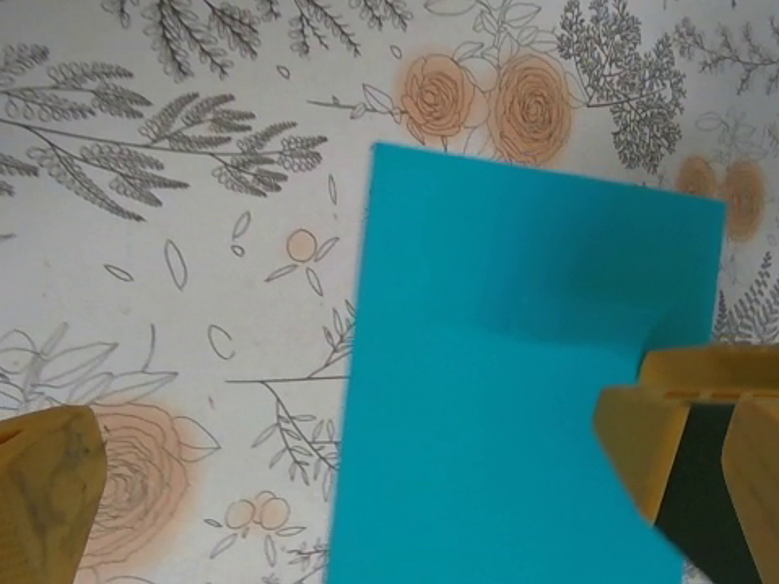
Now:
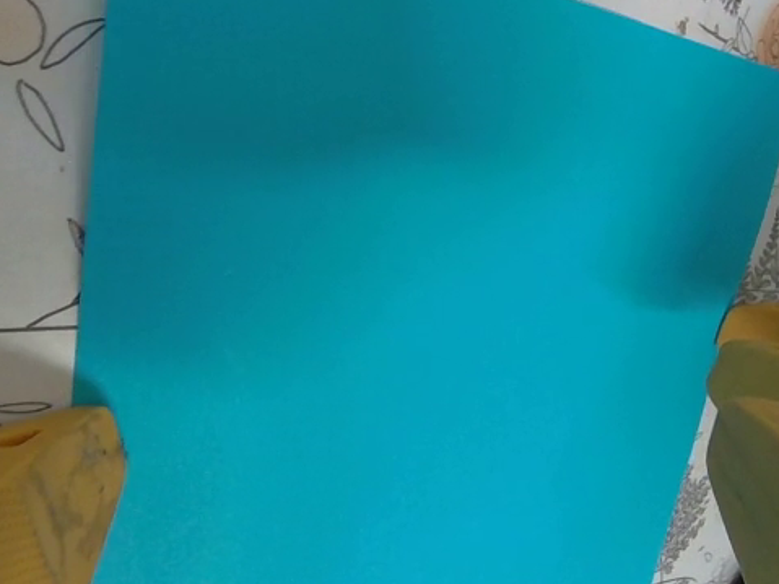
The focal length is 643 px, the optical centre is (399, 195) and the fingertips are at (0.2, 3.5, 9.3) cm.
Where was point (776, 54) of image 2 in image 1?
[693, 191]
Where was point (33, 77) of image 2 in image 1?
[312, 265]
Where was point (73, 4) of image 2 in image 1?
[326, 233]
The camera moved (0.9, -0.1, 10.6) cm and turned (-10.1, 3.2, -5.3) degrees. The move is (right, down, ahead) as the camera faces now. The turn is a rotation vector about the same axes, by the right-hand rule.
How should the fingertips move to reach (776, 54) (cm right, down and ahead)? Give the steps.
In image 1: (693, 191)
Lens distortion: small
With the camera's turn undone = (693, 191) rotated by (10.1, -3.2, 5.3) degrees = (658, 103)
Disparity in x = 658 − 776 = -118 px
Pixels from centre = 658 − 399 = 259 px
Depth = (focal length × move right − pixels from centre × move ahead) ÷ disparity = (643 × 0.9 − 259 × 10.6) ÷ (-118) = (578.7 − 2745.4) ÷ (-118) = -2166.7 ÷ (-118) = 18.4 cm
Right of the camera = (x − centre x) × depth ÷ focal length = (776 − 399) × 18.4 ÷ 643 = 10.8 cm
Down from the camera = (y − centre y) × depth ÷ focal length = (54 − 195) × 18.4 ÷ 643 = -4.0 cm
From the fingertips = (right, down, depth) − fingertips = (10.8, -4.0, 18.4) − (0.2, 3.5, 9.3) = (10.6, -7.5, 9.1) cm
Would closing now pinch that exact spot? no
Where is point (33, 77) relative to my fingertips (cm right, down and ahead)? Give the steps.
In image 1: (312, 265)
Lens distortion: small
With the camera's turn undone = (312, 265) rotated by (10.1, -3.2, 5.3) degrees = (274, 141)
Disparity in x = 274 − 33 = 241 px
Pixels from centre = 274 − 399 = -125 px
Depth = (focal length × move right − pixels from centre × move ahead) ÷ disparity = (643 × 0.9 − (-125) × 10.6) ÷ 241 = (578.7 − (-1325)) ÷ 241 = 1903.7 ÷ 241 = 7.9 cm
Right of the camera = (x − centre x) × depth ÷ focal length = (33 − 399) × 7.9 ÷ 643 = -4.5 cm
Down from the camera = (y − centre y) × depth ÷ focal length = (77 − 195) × 7.9 ÷ 643 = -1.4 cm
From the fingertips = (right, down, depth) − fingertips = (-4.5, -1.4, 7.9) − (0.2, 3.5, 9.3) = (-4.7, -4.9, -1.4) cm
Would closing now pinch that exact spot? no
